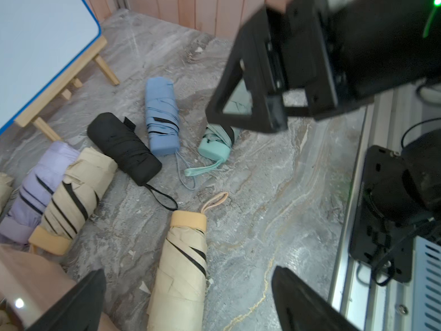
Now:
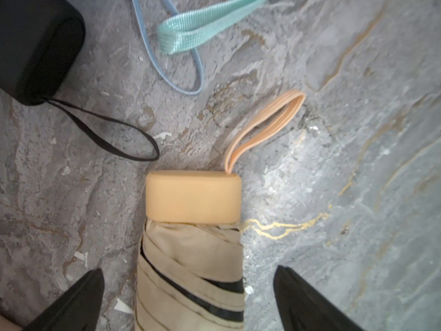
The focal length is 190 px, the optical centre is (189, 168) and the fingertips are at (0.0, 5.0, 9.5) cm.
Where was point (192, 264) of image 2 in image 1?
[185, 241]
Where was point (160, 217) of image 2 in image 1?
[176, 223]
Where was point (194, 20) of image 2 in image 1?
[194, 170]
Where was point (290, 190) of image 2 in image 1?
[227, 229]
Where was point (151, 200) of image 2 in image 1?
[174, 218]
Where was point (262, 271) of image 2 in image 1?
[217, 269]
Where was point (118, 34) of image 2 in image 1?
[170, 171]
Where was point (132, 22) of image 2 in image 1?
[176, 168]
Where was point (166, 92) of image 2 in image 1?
[183, 188]
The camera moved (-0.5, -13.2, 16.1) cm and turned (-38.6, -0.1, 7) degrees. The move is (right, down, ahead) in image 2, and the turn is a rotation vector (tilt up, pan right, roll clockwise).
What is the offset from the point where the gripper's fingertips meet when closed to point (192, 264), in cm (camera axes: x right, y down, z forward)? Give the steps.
Match in image 1: (185, 241)
Lens distortion: small
With the camera's turn undone = (185, 241) rotated by (38.6, 0.1, -7) degrees = (186, 108)
Disparity in y = 108 - 264 = -156 px
Pixels from centre = 108 - 168 = -60 px
Depth = (focal length * move down - pixels from centre * move ahead) / disparity = (190 * (-13.2) - (-60) * 16.1) / (-156) = (-2508 - (-966)) / (-156) = -1542 / (-156) = 9.9 cm
Right of the camera ~ 0.2 cm
Down from the camera ~ 4.7 cm
From the fingertips = (right, down, depth) - fingertips = (0.2, 4.7, 9.9) - (0.0, 5.0, 9.5) = (0.2, -0.3, 0.4) cm
If I closed now, would that point be between the fingertips? yes
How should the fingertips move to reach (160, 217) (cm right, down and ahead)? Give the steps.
Match in image 1: (176, 223)
Lens distortion: small
With the camera's turn undone = (176, 223) rotated by (38.6, 0.1, -7) degrees = (175, 91)
Disparity in y = 91 - 217 = -126 px
Pixels from centre = 91 - 168 = -77 px
Depth = (focal length * move down - pixels from centre * move ahead) / disparity = (190 * (-13.2) - (-77) * 16.1) / (-126) = (-2508 - (-1239.7)) / (-126) = -1268.3 / (-126) = 10.1 cm
Right of the camera = (x - centre x) * depth / focal length = (160 - 189) * 10.1 / 190 = -1.5 cm
Down from the camera = (y - centre y) * depth / focal length = (217 - 168) * 10.1 / 190 = 2.6 cm
From the fingertips = (right, down, depth) - fingertips = (-1.5, 2.6, 10.1) - (0.0, 5.0, 9.5) = (-1.5, -2.4, 0.6) cm
If I closed now, would that point be between the fingertips? no
